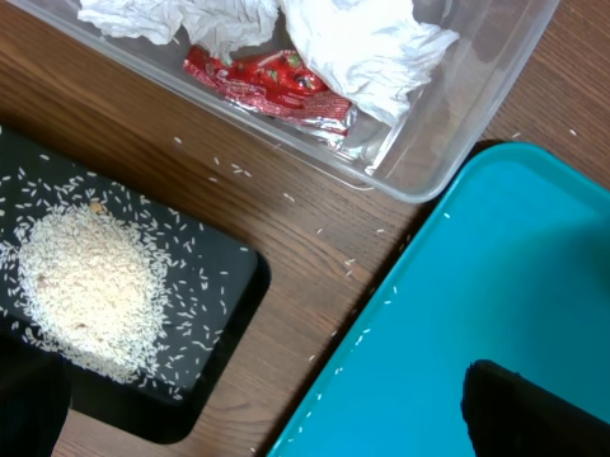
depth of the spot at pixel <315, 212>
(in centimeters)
34.3
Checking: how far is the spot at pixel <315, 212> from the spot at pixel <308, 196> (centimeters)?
1.5
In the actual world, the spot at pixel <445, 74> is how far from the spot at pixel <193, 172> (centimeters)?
20.9
